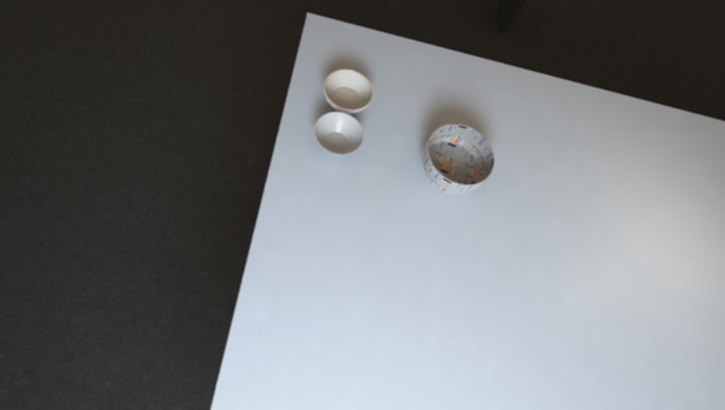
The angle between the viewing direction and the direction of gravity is 28°.
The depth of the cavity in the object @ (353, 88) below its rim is 3.7 centimeters.
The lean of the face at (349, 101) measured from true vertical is 90°.
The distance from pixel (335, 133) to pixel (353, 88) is 13.9 centimeters.
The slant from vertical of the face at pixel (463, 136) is 7°.
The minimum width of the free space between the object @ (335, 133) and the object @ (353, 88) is 0.9 centimeters.
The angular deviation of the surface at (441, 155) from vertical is 90°.
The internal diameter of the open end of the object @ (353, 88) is 11.1 centimeters.
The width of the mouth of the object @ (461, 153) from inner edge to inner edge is 15.3 centimeters.
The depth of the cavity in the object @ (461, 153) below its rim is 6.2 centimeters.
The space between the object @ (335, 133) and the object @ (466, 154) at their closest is 14.0 centimeters.
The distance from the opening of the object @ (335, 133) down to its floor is 3.7 centimeters.
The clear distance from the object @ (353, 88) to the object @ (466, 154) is 15.9 centimeters.
